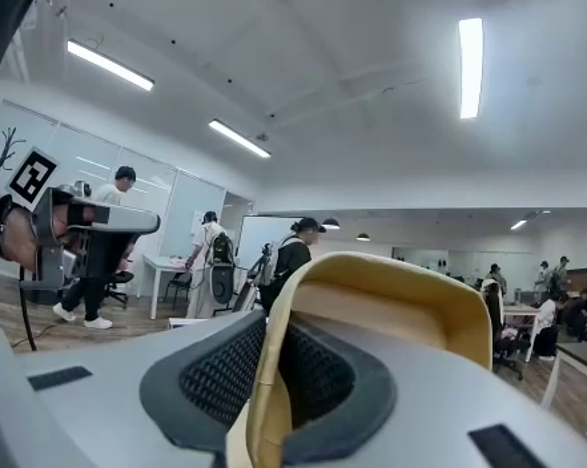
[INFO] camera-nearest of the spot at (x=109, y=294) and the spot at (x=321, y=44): spot at (x=321, y=44)
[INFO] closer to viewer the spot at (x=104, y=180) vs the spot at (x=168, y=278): spot at (x=104, y=180)
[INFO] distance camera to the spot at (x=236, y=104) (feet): 10.2
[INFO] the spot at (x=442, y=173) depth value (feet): 9.4
